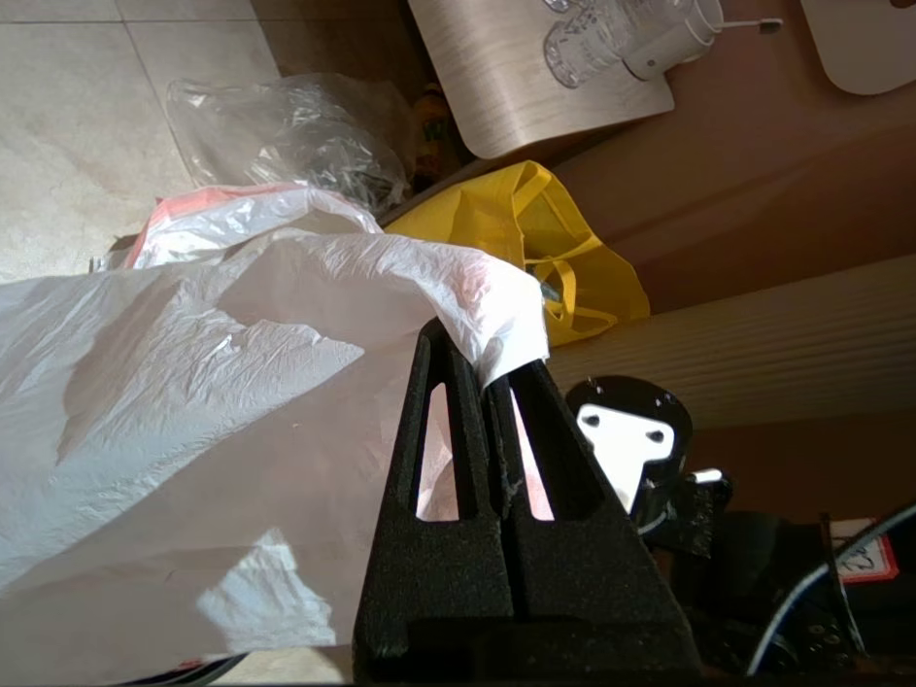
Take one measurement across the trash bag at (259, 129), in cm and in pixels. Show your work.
Actual size: about 35.9 cm
Endpoints: (169, 115), (414, 154)
Size in the image = sqrt((414 - 169)^2 + (154 - 115)^2) = 248 px
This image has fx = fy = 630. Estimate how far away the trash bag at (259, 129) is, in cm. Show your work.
Distance from the camera = focal length * actual size / size in the image = 630 * 35.9 / 248 = 91.2 cm
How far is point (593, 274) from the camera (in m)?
0.81
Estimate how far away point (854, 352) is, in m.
0.58
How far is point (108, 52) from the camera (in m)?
0.86
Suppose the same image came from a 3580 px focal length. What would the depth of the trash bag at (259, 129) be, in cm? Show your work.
Distance from the camera = focal length * actual size / size in the image = 3580 * 35.9 / 248 = 518.2 cm
